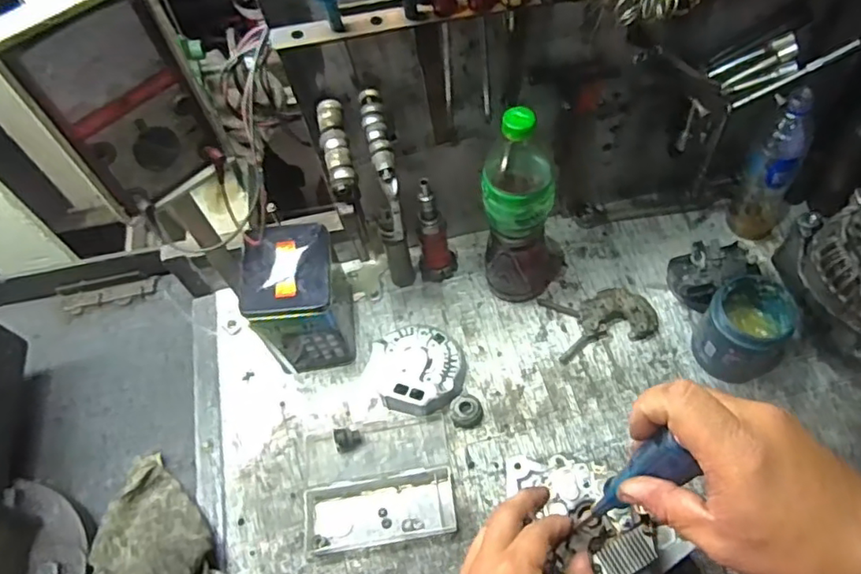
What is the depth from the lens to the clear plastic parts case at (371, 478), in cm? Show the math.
Opposite edges: (303, 496), (454, 496)
True span parallel to the image plane ≈ 16.9 cm
Span in the image = 454 − 303 = 151 px
Focal length ≈ 590 px
Distance from the camera = focal length × true span / span in the image = 590 × 16.9 / 151 = 66.0 cm
